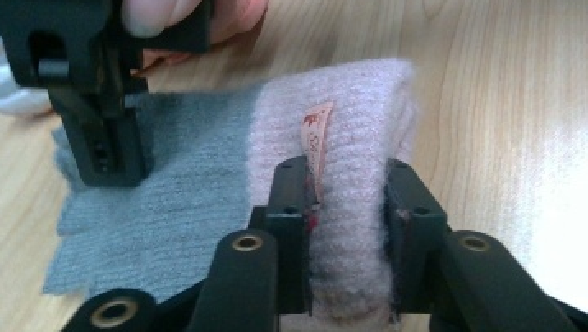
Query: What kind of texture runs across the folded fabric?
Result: A ribbed, fuzzy knit
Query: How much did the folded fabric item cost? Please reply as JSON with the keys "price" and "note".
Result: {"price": null, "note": "The photo can't show what the item cost."}
Query: I want to know how far pixel (150, 178) is from the spot seen at (206, 183). Tell me briefly.
Result: Estimated: 3.0 centimeters.
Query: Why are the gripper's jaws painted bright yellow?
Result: The gripper's jaws are actually black, not bright yellow.
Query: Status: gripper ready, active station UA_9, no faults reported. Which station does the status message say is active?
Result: Station UA_9
